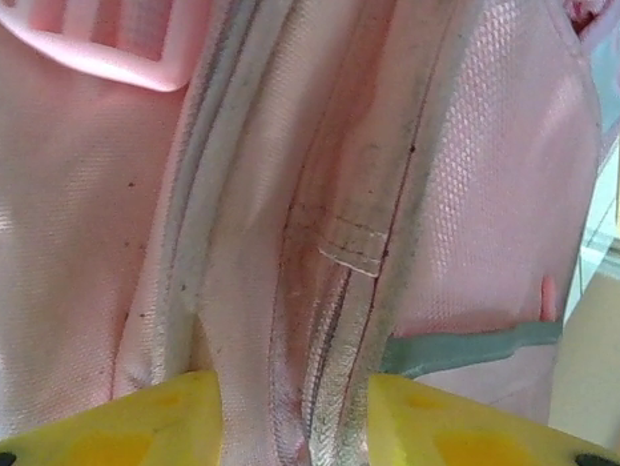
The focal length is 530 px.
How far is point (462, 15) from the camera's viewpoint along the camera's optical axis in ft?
0.315

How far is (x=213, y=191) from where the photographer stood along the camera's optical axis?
9.0 cm

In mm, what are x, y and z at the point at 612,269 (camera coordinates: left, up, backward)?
(-420, -50, -754)

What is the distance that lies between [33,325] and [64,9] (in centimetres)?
5.8

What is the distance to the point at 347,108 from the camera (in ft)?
0.336

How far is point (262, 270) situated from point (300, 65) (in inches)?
1.55

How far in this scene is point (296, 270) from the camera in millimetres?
105

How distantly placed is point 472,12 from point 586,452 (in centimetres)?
7.4

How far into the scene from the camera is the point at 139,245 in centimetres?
10.3

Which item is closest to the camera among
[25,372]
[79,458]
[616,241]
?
[79,458]

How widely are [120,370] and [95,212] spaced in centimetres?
3.1

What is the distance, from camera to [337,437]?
0.333 feet

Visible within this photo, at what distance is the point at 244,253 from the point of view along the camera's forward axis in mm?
99

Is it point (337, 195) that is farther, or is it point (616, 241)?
point (616, 241)

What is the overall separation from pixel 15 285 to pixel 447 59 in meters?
0.090

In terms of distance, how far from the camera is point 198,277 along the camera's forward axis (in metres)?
0.094

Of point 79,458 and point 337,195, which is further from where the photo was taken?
point 337,195

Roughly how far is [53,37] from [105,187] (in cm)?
2.8

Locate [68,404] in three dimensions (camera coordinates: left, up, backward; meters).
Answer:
(0.047, -0.033, -0.101)

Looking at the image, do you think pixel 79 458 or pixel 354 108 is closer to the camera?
pixel 79 458

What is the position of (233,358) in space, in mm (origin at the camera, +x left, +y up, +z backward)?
(15, -25, -103)

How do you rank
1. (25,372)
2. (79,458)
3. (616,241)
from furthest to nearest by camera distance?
(616,241) > (25,372) > (79,458)

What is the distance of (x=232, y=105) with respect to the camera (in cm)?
8.8
